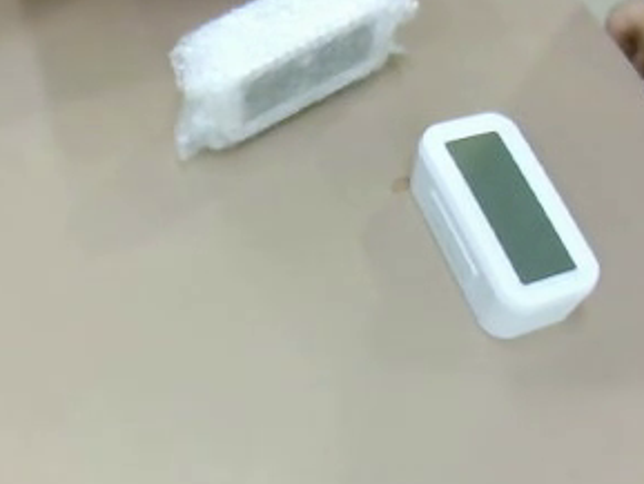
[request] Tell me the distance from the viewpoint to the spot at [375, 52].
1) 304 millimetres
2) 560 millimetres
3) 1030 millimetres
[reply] 2
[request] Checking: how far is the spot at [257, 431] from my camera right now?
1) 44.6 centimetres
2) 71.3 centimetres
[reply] 1
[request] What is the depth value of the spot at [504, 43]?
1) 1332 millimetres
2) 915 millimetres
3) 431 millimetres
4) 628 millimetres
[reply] 4
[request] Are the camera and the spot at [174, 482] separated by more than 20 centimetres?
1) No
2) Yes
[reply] 2
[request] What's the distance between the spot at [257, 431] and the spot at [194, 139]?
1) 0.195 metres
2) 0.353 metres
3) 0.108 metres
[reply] 1
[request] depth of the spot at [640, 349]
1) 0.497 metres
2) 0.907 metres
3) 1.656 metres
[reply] 1
